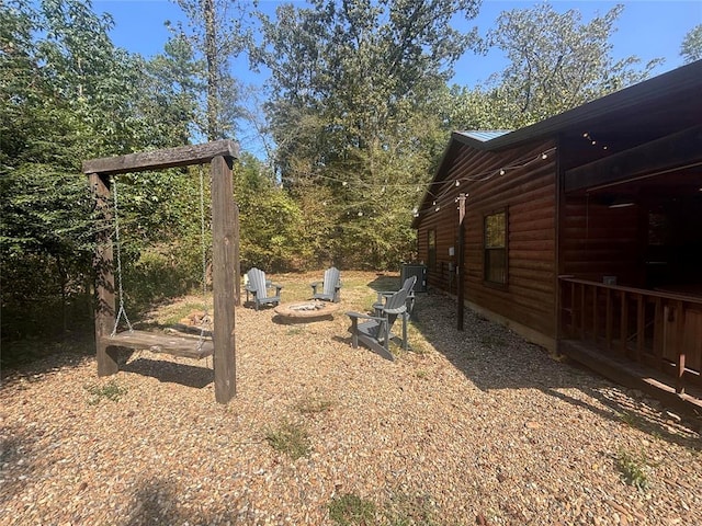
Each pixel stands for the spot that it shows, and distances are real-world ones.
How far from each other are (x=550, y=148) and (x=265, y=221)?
1215cm

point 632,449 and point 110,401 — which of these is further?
point 110,401

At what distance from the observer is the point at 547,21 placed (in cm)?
1808

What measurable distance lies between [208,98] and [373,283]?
10.4 metres

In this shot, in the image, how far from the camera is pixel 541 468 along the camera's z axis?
223cm

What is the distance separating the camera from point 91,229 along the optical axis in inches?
136

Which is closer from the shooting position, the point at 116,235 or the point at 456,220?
the point at 116,235

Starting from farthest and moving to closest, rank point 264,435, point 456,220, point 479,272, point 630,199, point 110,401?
point 456,220 > point 479,272 > point 630,199 > point 110,401 > point 264,435

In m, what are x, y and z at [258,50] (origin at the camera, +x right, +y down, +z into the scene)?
(-5.68, -13.00, 20.12)

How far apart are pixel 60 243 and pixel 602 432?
17.5 feet

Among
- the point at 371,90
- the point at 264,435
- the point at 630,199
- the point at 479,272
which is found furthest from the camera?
the point at 371,90

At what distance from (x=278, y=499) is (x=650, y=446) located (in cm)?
270

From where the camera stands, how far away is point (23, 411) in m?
2.99

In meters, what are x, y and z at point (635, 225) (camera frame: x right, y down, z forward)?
(3.92, -0.52, 4.52)

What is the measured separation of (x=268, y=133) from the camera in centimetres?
1981

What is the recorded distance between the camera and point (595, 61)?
1748 cm

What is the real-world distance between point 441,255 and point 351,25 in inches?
645

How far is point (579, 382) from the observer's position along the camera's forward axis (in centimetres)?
362

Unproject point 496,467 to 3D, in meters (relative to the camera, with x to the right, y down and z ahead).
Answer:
(1.00, 1.41, 2.26)

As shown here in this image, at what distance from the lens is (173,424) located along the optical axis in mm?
2775

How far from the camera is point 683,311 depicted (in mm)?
2811

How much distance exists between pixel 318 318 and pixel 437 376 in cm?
333

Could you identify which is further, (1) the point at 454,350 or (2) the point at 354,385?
(1) the point at 454,350
